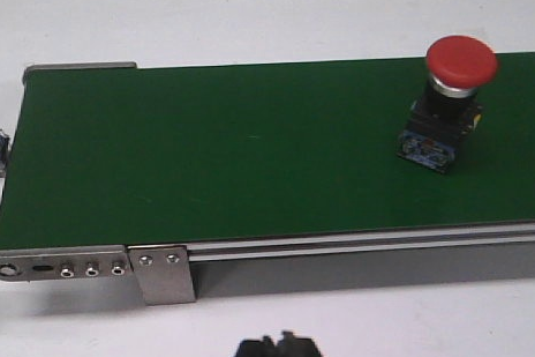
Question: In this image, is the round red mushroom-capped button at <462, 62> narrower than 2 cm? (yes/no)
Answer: no

